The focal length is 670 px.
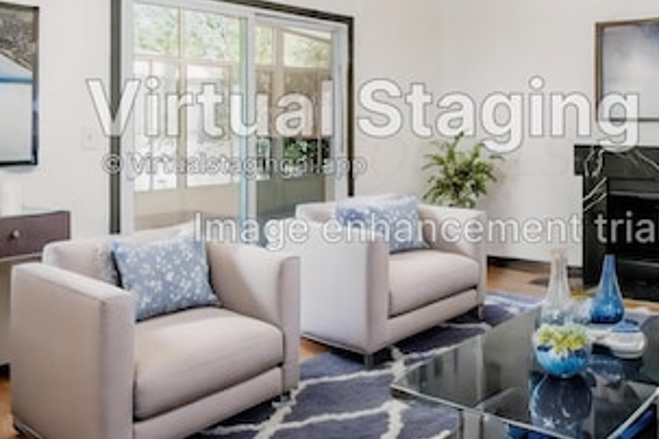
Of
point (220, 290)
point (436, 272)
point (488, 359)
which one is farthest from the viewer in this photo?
point (436, 272)

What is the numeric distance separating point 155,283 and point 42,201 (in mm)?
1171

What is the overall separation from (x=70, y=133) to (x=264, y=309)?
165 cm

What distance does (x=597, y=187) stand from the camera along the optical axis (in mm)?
5150

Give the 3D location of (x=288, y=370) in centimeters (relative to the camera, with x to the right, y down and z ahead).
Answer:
(-16, 67, 316)

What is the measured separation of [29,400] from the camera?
2920mm

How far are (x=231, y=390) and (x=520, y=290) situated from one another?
2882mm

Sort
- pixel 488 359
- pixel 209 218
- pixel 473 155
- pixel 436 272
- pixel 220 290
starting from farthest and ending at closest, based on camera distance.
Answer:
pixel 473 155 → pixel 209 218 → pixel 436 272 → pixel 220 290 → pixel 488 359

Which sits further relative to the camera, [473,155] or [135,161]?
[473,155]

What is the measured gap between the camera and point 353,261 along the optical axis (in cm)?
360

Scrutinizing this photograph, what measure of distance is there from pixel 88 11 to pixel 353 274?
211 centimetres

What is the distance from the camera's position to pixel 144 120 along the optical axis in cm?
428

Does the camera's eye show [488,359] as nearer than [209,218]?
Yes

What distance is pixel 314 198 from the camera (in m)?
5.33

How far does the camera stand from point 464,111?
19.9ft

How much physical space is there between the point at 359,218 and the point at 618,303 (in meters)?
1.71

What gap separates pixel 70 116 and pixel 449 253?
7.76 feet

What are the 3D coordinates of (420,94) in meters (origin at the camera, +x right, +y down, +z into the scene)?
(0.84, -1.14, 6.00)

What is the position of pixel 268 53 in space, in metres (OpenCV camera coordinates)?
(-0.42, -1.21, 4.89)

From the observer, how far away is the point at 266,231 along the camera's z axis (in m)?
4.46

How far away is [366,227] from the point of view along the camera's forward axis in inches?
160

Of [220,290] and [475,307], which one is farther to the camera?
[475,307]

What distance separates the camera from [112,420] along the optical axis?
252 cm
